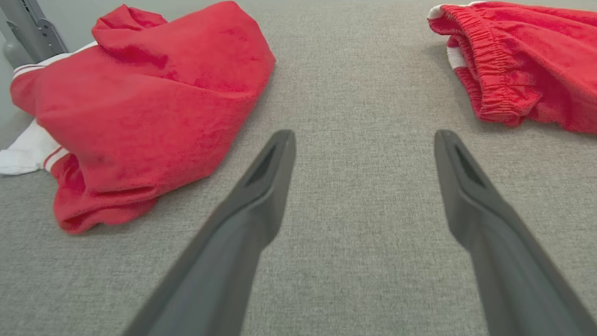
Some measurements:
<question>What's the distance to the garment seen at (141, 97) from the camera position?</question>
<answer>Approx. 208 mm</answer>
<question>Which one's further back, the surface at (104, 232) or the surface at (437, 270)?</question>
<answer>The surface at (104, 232)</answer>
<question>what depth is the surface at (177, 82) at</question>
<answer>Approx. 219 mm</answer>
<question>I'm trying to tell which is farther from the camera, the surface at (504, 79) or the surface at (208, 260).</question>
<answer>The surface at (504, 79)</answer>
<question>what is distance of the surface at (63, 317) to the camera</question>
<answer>Approx. 191 mm</answer>
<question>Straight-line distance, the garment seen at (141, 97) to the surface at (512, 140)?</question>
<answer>Approx. 232 mm</answer>
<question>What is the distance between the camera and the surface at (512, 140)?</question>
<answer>Approx. 210 mm</answer>
